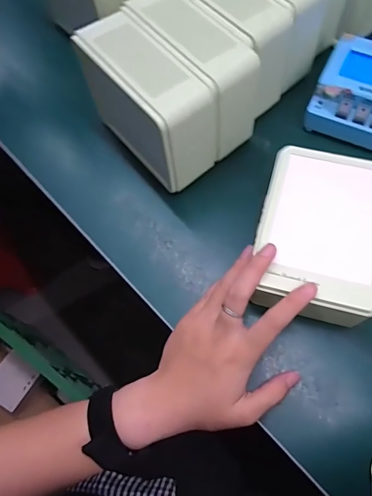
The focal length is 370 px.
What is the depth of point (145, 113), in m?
0.329
